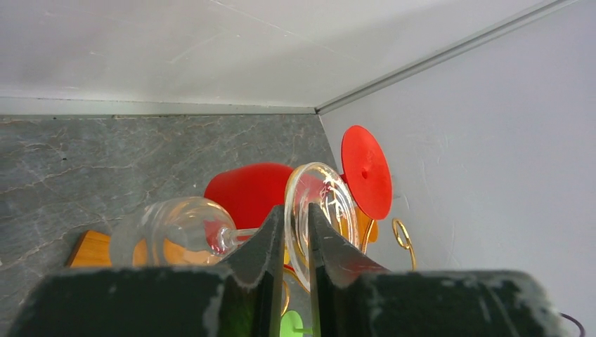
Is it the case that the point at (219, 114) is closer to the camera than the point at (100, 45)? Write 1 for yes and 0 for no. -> 0
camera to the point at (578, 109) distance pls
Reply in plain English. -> Roughly 68.8 cm from the viewpoint.
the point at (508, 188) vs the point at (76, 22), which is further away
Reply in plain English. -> My answer is the point at (508, 188).
